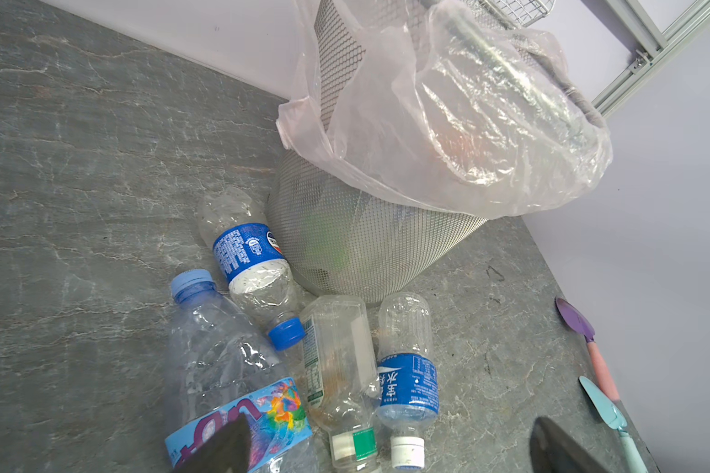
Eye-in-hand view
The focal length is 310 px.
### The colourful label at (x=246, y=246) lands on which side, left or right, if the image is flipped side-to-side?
right

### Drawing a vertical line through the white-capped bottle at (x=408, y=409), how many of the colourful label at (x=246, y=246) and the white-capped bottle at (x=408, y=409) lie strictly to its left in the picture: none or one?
one

